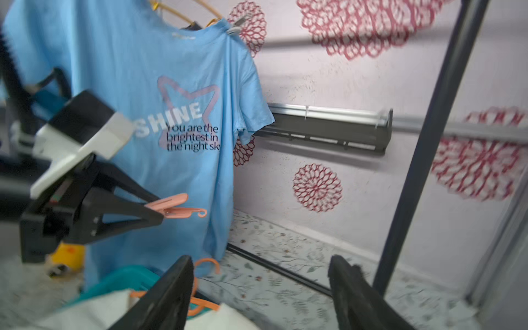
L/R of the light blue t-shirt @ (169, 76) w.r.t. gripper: Left
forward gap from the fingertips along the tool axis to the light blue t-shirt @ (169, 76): 35 cm
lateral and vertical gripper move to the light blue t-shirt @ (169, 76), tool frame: Left by 19 cm and up by 7 cm
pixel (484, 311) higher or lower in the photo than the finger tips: Lower
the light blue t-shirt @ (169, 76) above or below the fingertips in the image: Above
